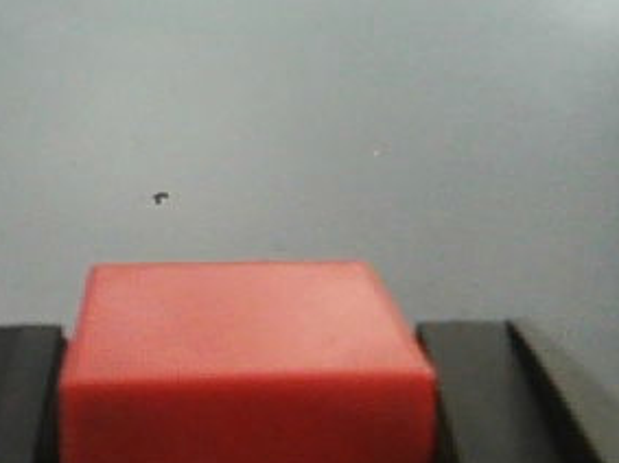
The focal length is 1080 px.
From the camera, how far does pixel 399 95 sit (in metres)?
1.659

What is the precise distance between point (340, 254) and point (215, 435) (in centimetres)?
133.6

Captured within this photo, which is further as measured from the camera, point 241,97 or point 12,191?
point 241,97

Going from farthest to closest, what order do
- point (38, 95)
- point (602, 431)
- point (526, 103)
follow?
point (526, 103)
point (38, 95)
point (602, 431)

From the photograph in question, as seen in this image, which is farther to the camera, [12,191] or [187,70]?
[187,70]

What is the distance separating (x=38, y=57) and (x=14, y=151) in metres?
0.197

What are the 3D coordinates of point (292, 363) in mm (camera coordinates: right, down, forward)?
(-2, 12, 104)

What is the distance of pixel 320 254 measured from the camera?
1427 mm

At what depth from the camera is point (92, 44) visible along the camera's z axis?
63.76 inches

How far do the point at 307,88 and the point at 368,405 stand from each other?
61.02 inches

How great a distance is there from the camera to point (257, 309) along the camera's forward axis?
0.113m

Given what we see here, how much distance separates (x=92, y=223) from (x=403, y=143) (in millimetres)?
475

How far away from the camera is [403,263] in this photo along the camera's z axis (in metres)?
1.446

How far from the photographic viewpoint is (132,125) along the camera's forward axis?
1.523 metres

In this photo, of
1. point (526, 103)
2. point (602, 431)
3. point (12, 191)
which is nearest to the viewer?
point (602, 431)

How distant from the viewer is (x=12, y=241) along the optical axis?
4.466ft

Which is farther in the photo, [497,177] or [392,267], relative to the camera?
[497,177]

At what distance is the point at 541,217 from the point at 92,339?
1.471 meters

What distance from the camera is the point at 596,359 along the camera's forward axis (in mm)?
1367

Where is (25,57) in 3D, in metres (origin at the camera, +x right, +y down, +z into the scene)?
(-0.424, -0.259, 1.578)

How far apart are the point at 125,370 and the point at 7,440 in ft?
0.040

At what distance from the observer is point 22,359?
0.111 meters

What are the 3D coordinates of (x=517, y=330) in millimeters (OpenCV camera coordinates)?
(22, 10, 120)
